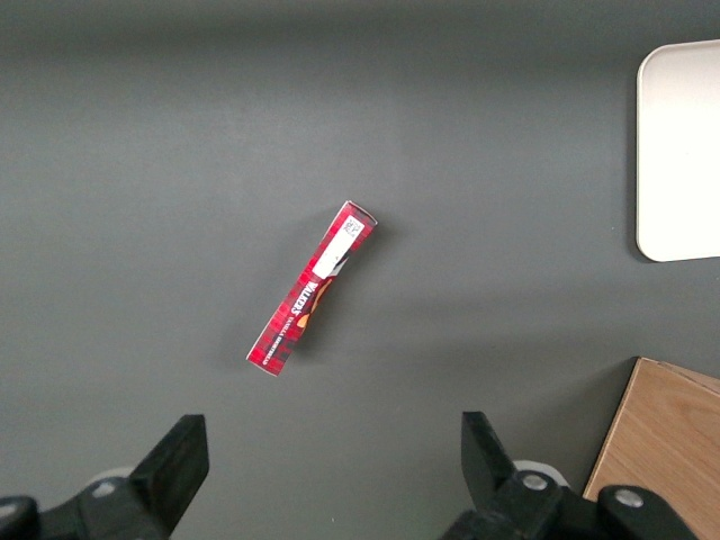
### How far is the tray at (677, 152) located from the cabinet at (663, 451)?
About 368 mm.

### If I'm looking through this camera, how far away is the cabinet at (663, 451)?
I'd say 506 mm.

### Next, the distance between pixel (630, 190) and pixel (37, 74).
approx 747 mm

### need distance pixel (106, 474) to pixel (133, 32)
I'd say 580 mm.

### How far is pixel (350, 488) from pixel (621, 377)?
Close to 405 mm.

### From this vantage point, how far off is pixel (133, 32)?
Maybe 518 mm.

### Does pixel (106, 474) appear deeper in the image than pixel (37, 74)? Reply YES or NO.
YES

### Depth reading at the tray at (677, 152)?
The tray at (677, 152) sits about 550 mm away.

